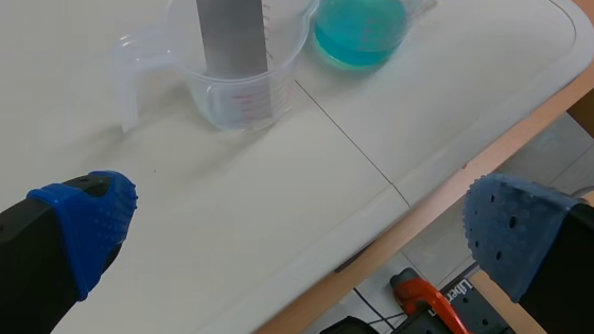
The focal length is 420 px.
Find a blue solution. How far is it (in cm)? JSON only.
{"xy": [360, 25], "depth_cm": 31.8}
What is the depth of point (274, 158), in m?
0.317
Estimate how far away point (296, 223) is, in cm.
29.8
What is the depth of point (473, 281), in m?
0.496
